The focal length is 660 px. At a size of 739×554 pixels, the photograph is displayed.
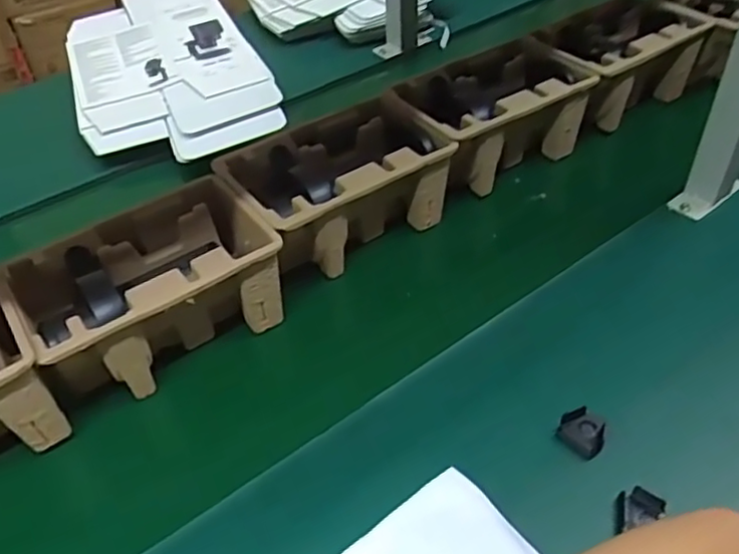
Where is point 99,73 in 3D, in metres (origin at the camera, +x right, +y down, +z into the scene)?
(-0.413, -0.312, 1.011)

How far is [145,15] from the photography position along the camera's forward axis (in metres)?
1.136

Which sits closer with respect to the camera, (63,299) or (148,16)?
(63,299)

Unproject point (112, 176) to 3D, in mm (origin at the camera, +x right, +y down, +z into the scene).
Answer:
(-342, -135, 880)

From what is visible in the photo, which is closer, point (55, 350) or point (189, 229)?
point (55, 350)

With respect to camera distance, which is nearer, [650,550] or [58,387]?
[650,550]

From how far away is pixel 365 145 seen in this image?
743mm

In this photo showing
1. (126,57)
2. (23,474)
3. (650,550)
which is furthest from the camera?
(126,57)

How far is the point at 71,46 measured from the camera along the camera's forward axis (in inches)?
41.94

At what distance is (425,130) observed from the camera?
726 mm

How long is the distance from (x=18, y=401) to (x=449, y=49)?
0.869 metres

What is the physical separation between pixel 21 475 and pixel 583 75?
2.450ft

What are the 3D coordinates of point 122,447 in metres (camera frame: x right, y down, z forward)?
(-0.239, 0.165, 0.639)

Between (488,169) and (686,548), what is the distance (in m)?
0.507

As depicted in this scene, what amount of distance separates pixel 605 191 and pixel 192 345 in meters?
0.537

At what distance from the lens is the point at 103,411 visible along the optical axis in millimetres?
630

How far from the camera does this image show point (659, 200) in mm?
782

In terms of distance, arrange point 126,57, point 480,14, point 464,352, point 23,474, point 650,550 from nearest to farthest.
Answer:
point 650,550
point 23,474
point 464,352
point 126,57
point 480,14

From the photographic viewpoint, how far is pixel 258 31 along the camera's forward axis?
1169 mm

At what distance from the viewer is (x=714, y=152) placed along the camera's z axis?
71.7cm

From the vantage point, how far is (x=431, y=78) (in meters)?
0.802

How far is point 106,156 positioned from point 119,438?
0.419m

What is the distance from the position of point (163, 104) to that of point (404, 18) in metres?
0.406
